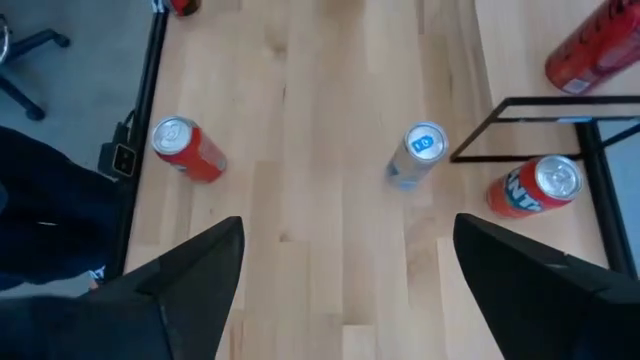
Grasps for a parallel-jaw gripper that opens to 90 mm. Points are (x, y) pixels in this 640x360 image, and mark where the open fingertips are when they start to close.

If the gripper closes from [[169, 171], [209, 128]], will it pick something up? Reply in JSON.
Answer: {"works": true}

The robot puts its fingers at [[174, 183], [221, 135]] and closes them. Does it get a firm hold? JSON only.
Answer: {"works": false, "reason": "slips"}

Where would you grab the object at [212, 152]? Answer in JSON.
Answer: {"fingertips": [[161, 169], [206, 123]]}

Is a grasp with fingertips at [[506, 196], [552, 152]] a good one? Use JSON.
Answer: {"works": false, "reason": "blocked"}

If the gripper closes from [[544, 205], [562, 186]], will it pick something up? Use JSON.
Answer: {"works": false, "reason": "too_narrow"}

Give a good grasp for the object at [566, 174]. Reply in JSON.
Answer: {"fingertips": [[507, 165], [572, 206]]}

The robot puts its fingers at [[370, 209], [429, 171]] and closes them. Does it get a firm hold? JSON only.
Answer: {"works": false, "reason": "finger_hits_object"}

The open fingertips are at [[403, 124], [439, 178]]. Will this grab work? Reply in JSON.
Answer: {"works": true}

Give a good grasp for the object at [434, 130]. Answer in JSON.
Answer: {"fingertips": [[395, 135], [445, 166]]}

